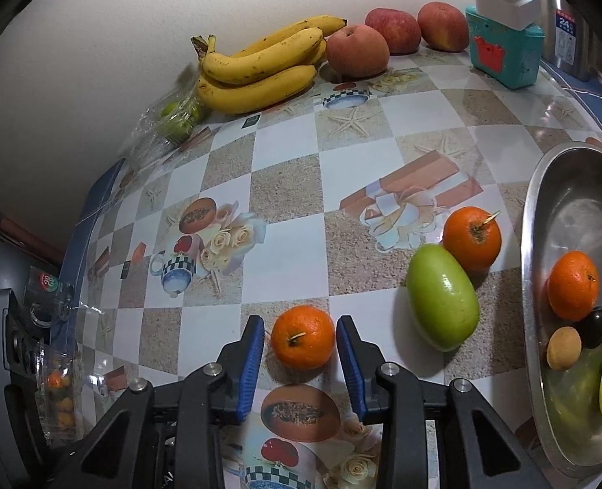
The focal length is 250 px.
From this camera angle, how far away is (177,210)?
0.254m

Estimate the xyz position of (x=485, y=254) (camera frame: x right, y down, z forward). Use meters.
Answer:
(0.094, 0.004, 0.102)

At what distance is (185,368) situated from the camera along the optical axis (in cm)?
17.0

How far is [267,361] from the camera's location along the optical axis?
15.0 centimetres

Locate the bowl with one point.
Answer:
(531,240)

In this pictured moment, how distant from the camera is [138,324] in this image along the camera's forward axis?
21.3 centimetres

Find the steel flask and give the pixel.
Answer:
[567, 32]

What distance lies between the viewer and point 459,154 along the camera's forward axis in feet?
0.503

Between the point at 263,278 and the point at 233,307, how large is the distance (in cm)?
3.2

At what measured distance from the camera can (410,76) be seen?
0.681 ft

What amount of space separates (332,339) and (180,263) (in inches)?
6.45

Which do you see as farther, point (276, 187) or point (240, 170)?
point (240, 170)

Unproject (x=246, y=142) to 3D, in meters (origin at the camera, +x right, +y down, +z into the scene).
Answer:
(-0.059, -0.111, 0.250)

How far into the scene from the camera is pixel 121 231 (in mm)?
301

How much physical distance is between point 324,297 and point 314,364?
0.045 meters

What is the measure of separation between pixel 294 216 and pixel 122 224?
29.0cm

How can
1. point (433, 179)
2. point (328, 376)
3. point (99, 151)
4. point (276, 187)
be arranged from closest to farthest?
point (328, 376)
point (433, 179)
point (276, 187)
point (99, 151)

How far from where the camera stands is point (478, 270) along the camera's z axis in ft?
0.354
